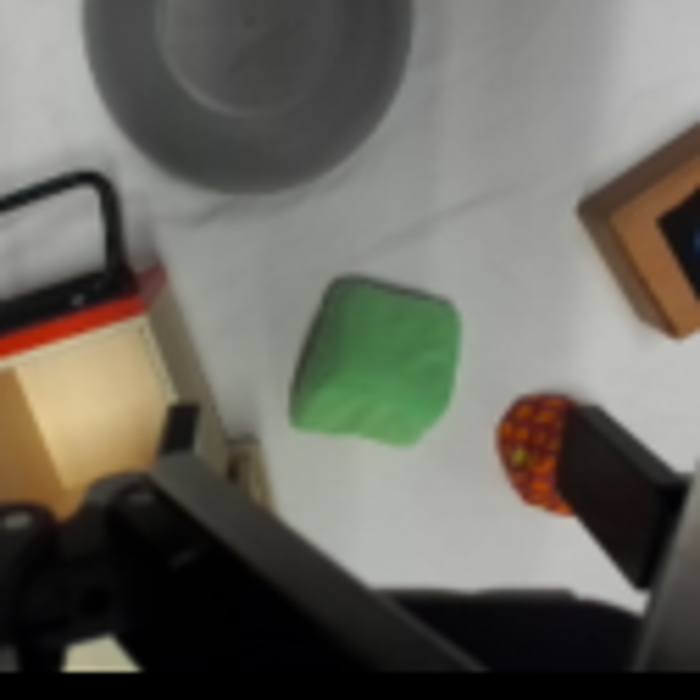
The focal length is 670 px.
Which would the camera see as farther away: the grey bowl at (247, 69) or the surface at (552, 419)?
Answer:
the surface at (552, 419)
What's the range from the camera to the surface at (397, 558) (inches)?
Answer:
18.9 in from the camera.
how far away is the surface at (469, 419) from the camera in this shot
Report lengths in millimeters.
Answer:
Approximately 451 mm.
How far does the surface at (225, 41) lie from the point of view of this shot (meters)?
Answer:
Maybe 0.294 m.
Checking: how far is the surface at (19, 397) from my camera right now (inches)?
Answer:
That's 15.2 in.
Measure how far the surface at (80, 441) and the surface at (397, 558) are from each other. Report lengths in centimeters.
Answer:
I get 23.0 cm.
